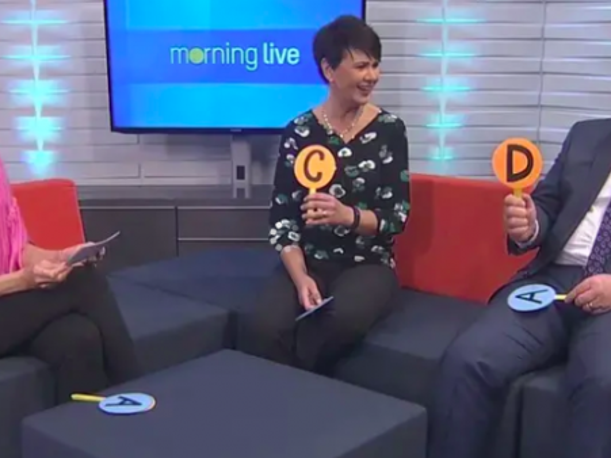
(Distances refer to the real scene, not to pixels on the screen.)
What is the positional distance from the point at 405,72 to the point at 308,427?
206 cm

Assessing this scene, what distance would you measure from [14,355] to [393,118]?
126 cm

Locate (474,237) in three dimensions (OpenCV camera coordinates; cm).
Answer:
(53, 3, 283)

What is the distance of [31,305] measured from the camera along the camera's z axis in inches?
86.2

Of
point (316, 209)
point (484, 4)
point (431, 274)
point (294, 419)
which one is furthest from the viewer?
point (484, 4)

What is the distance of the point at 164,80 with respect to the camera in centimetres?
342

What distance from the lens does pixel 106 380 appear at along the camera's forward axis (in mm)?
2266

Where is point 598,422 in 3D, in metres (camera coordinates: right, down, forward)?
(0.63, 0.41, 1.97)

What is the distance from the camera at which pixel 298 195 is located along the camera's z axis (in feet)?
8.69

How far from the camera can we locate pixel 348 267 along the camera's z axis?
8.77ft

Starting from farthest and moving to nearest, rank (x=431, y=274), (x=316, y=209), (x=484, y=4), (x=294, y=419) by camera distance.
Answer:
(x=484, y=4) → (x=431, y=274) → (x=316, y=209) → (x=294, y=419)

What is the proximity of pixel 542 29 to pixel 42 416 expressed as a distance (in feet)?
7.97

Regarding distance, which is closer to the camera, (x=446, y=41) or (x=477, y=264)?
(x=477, y=264)

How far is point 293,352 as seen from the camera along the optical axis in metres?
2.55

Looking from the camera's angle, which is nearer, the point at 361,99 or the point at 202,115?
the point at 361,99

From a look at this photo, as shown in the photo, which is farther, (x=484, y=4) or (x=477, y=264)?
(x=484, y=4)

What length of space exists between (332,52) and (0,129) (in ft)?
5.58

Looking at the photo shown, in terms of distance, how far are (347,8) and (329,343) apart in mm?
1405

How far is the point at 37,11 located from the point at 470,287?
6.64 feet

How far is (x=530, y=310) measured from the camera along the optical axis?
227cm

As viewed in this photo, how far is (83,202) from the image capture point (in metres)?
3.37

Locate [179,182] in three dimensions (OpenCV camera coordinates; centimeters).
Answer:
(-52, -19, 375)

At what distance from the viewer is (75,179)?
12.3 feet
